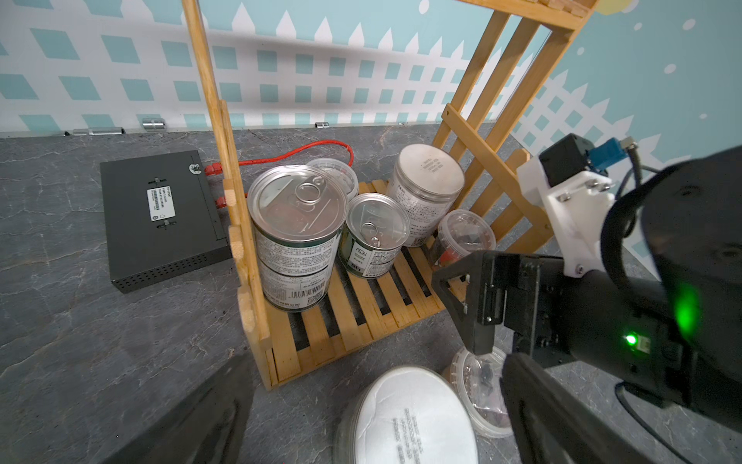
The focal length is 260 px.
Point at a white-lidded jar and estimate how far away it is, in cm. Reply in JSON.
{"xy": [426, 182], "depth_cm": 28.6}
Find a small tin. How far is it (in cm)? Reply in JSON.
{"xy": [377, 221], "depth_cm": 29.0}
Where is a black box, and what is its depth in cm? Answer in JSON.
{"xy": [166, 236], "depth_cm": 27.2}
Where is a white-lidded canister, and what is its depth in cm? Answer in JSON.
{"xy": [405, 422], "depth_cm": 16.7}
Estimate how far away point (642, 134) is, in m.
0.537
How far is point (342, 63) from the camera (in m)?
0.475
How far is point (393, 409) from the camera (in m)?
0.170
